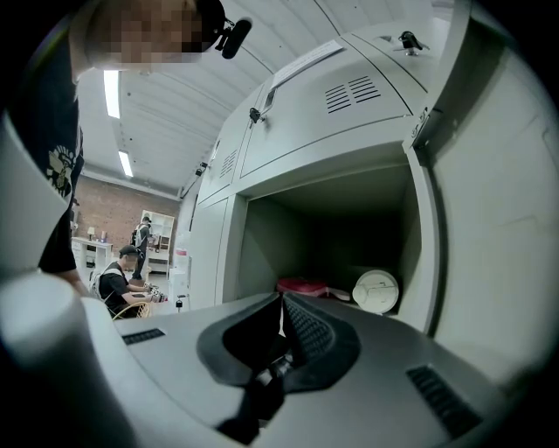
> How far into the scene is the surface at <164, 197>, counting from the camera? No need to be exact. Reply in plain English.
The surface at <164, 197> has a depth from the camera of 136in.
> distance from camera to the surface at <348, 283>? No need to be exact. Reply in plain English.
Looking through the camera, the surface at <348, 283> is about 16in away.
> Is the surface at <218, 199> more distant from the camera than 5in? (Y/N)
Y
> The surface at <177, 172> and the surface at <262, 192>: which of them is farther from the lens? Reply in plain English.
In this photo, of the surface at <177, 172> and the surface at <262, 192>, the more distant one is the surface at <177, 172>.
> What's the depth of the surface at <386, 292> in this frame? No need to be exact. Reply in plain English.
The camera sees the surface at <386, 292> at a depth of 8in.
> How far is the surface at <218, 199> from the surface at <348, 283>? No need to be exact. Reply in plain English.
The estimated distance from the surface at <348, 283> to the surface at <218, 199> is 19in.
